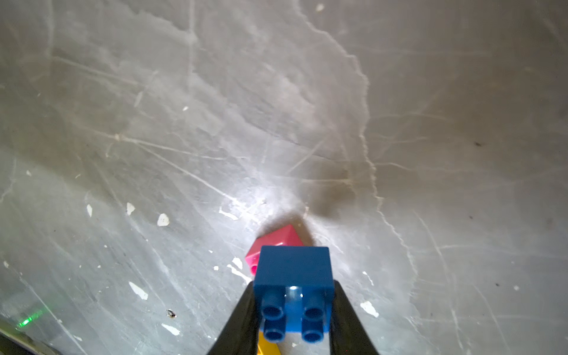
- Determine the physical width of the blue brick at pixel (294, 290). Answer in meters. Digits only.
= 0.031
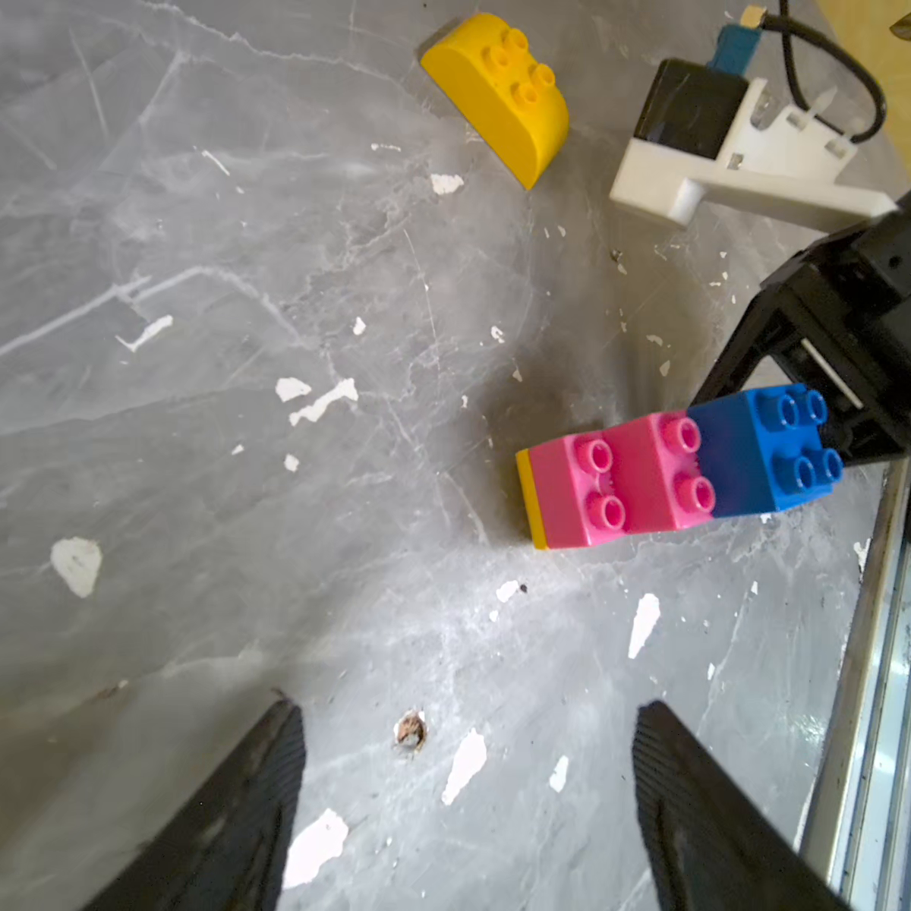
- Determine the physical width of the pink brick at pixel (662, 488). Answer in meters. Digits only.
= 0.025
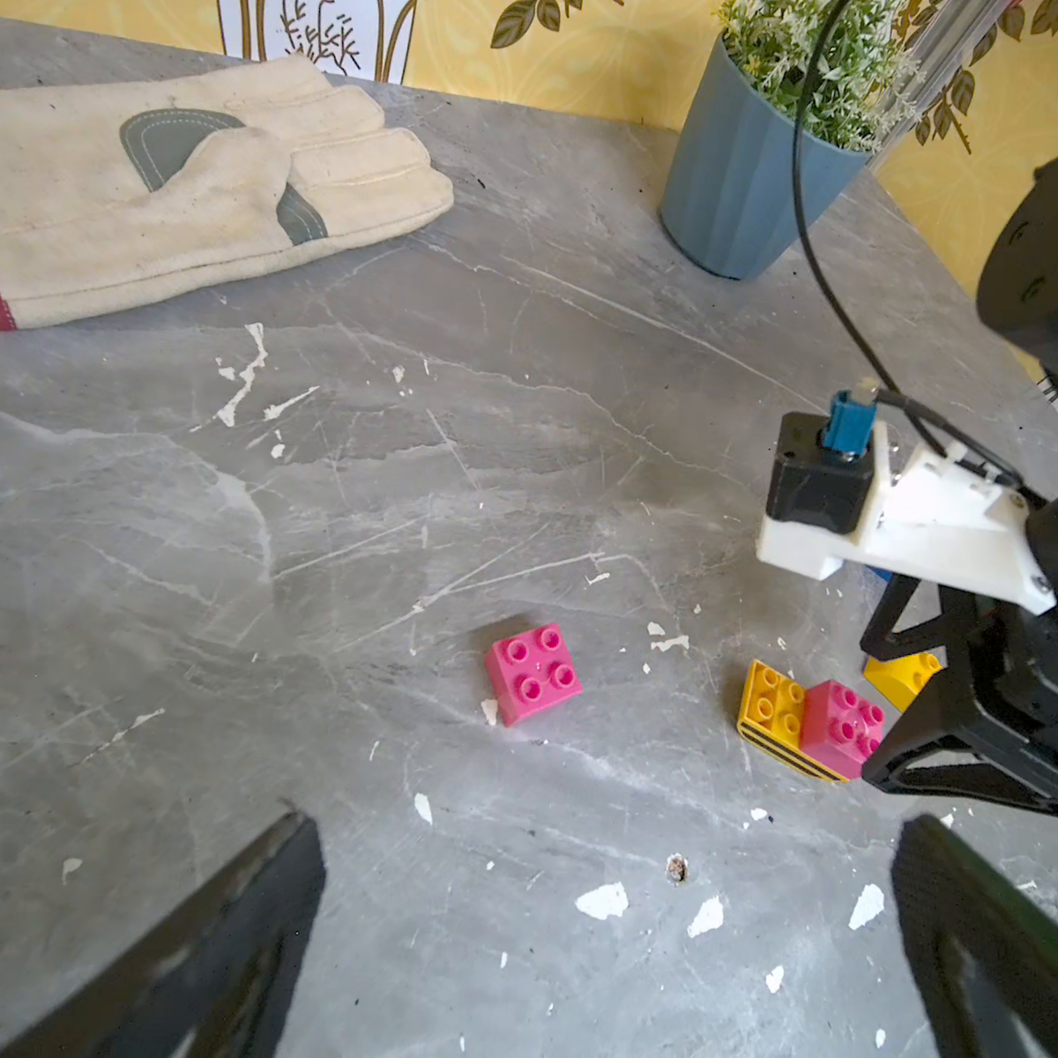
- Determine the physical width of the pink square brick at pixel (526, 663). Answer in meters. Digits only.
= 0.035
